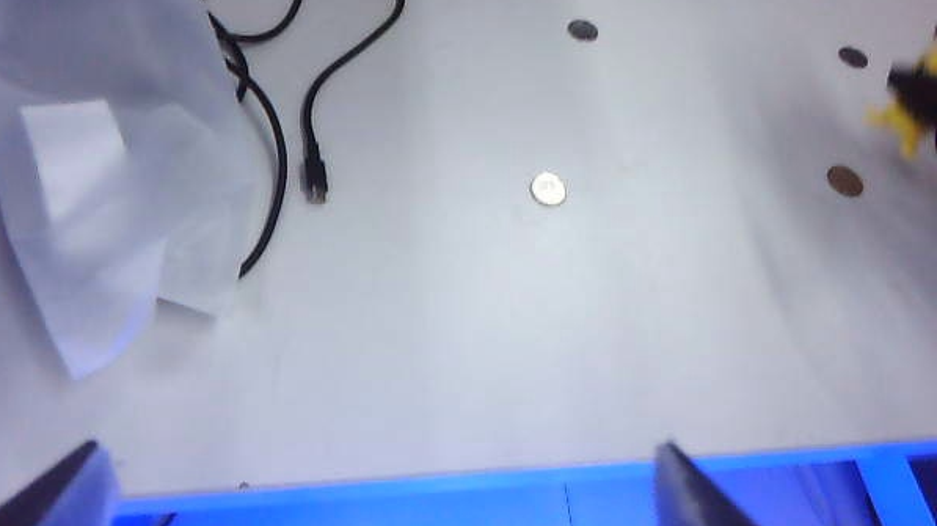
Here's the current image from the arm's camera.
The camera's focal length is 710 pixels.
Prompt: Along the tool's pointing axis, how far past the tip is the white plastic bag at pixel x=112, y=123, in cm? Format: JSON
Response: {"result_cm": 22.3}

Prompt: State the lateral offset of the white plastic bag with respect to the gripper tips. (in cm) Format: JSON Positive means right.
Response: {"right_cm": -14.3}

